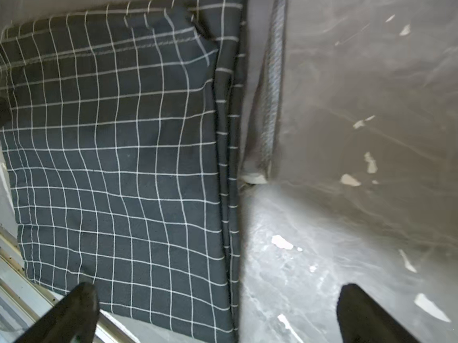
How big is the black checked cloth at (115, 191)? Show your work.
Actual size ≈ 21.6 cm
Edge pixels: (112, 312), (121, 4)
Size in the image = √((121 − 112)² + (312 − 4)²) = 308 px
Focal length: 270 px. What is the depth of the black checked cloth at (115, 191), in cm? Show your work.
Distance from the camera = focal length × actual size / size in the image = 270 × 21.6 / 308 = 18.9 cm
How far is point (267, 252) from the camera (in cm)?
17.3
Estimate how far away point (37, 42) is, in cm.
20.5
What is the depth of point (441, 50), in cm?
13.7
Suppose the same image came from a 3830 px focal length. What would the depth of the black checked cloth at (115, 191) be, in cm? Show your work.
Distance from the camera = focal length × actual size / size in the image = 3830 × 21.6 / 308 = 268.6 cm
